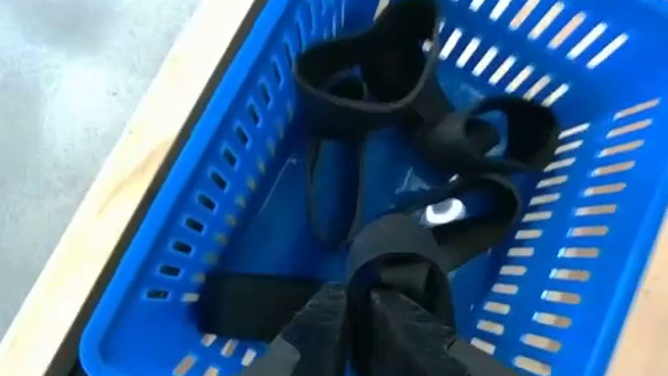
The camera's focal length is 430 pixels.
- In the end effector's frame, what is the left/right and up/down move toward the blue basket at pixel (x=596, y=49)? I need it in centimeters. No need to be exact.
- 7 cm right, 6 cm up
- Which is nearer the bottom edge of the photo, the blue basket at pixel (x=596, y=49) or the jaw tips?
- the jaw tips
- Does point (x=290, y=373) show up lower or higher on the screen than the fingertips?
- lower
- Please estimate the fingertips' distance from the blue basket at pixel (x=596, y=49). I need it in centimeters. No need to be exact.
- 11 cm
